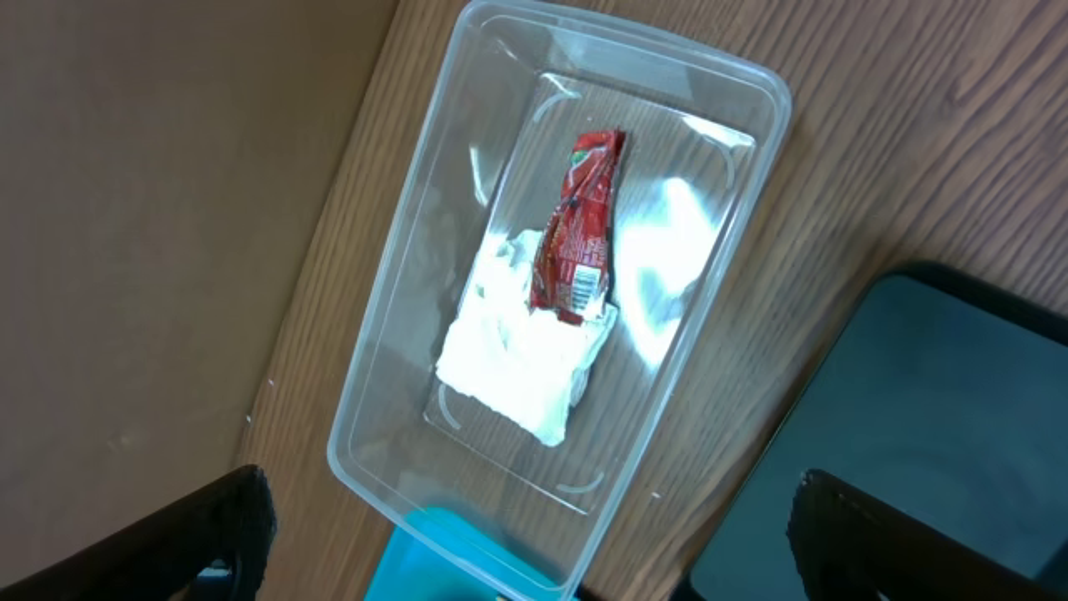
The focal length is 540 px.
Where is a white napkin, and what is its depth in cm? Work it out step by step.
Pixel: (518, 356)
Edges: (460, 302), (594, 360)
Size in the image = √((594 - 460)² + (360 - 302)²) = 146 px
Real size ≈ 11.4 cm
Depth = focal length · real size / size in the image = 540 · 11.4 / 146 = 42.2 cm
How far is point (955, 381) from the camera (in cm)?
30.8
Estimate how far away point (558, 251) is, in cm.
36.9
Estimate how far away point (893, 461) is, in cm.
32.3
